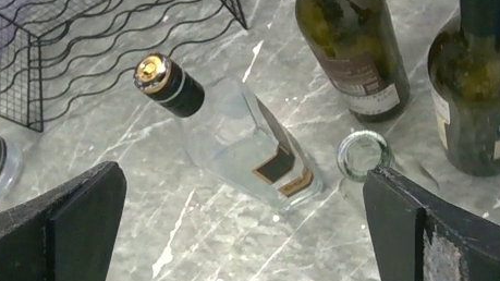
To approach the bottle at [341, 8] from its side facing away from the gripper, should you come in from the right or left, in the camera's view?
Right.
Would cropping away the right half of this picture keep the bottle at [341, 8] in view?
No.
